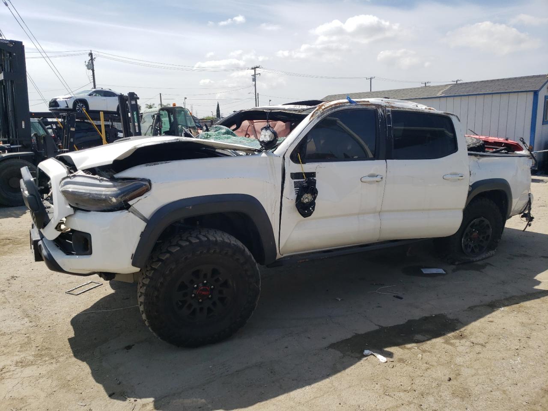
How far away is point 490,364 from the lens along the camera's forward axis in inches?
127

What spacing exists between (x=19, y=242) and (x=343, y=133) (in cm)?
533

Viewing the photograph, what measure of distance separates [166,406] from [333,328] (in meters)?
1.61

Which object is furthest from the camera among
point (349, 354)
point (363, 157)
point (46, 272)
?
point (46, 272)

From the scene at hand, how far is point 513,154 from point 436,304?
2.63 meters

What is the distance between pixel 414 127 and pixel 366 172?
0.90m

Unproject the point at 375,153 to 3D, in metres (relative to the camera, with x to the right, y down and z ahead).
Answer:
(0.97, -0.50, 4.23)

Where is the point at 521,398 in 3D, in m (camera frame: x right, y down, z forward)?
(1.59, 1.24, 2.83)

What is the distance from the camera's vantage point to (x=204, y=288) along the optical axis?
133 inches

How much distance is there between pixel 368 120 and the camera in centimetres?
426

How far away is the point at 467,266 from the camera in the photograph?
5473 millimetres

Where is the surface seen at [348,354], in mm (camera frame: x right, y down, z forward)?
(575, 1144, 3385)

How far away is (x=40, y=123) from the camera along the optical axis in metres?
12.5

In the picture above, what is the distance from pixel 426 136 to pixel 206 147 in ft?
7.78

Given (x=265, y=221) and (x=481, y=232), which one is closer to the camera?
(x=265, y=221)

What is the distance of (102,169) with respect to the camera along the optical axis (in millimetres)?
3326

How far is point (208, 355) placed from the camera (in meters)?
3.37

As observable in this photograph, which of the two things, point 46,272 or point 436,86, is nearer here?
point 46,272

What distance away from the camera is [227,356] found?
11.0 ft

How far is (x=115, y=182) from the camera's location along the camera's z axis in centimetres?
306

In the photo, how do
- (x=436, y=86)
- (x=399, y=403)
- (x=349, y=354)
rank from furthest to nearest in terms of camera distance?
1. (x=436, y=86)
2. (x=349, y=354)
3. (x=399, y=403)

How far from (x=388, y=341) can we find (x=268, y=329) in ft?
3.32

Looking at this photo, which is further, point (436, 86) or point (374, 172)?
point (436, 86)
